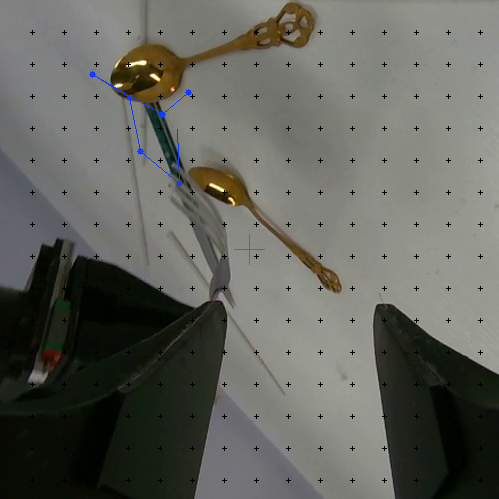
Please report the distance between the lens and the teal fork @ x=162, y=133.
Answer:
0.405 metres
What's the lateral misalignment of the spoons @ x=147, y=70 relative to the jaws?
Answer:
0.127 metres left
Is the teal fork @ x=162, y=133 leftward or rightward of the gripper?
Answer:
left
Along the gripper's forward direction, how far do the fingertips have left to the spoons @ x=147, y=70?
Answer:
0.256 metres
